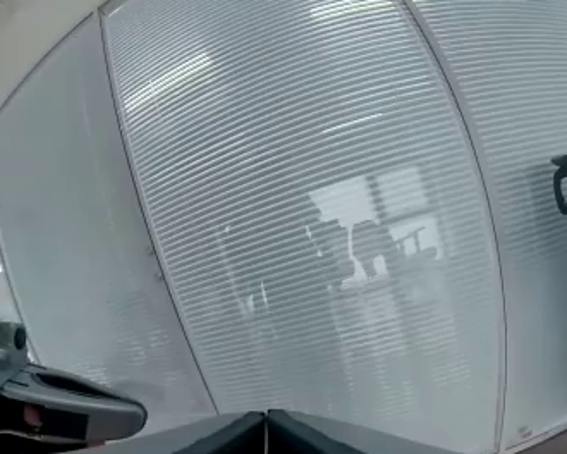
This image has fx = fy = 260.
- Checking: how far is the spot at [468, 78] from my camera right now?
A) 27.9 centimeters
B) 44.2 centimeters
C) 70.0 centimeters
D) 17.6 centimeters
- C
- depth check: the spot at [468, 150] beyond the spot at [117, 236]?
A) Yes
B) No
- B
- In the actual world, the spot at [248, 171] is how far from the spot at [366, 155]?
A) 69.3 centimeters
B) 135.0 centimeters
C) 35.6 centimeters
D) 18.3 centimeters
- C
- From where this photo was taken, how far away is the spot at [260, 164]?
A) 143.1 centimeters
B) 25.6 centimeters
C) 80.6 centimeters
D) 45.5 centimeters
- C
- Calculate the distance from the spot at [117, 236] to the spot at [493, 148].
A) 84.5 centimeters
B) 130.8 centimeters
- B
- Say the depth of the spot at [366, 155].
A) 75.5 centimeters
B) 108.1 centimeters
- A
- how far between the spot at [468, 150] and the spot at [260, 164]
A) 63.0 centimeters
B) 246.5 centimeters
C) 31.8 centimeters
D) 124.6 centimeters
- A
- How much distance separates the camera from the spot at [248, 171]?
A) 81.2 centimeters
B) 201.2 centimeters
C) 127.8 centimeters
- A
